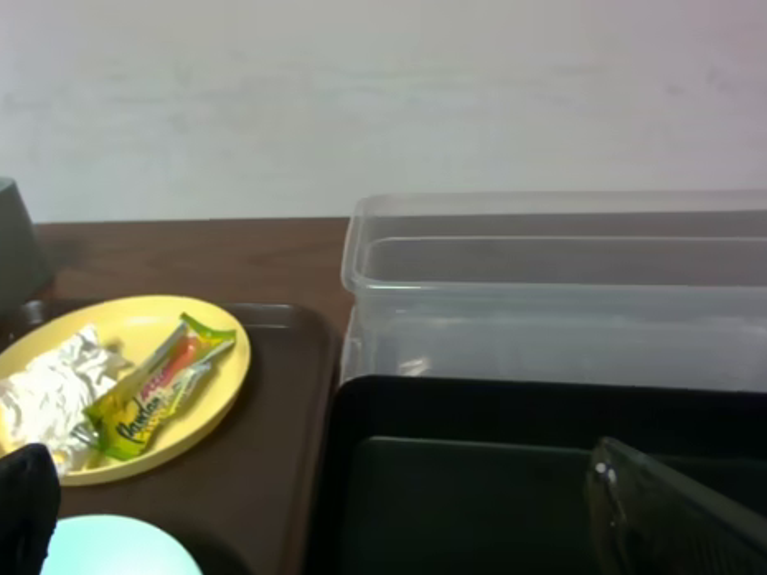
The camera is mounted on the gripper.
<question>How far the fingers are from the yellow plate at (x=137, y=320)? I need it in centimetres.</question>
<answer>36.6 cm</answer>
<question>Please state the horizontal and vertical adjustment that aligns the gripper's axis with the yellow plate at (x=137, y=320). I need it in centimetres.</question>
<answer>left: 14.2 cm / down: 12.8 cm</answer>
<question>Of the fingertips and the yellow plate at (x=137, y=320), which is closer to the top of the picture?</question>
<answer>the yellow plate at (x=137, y=320)</answer>
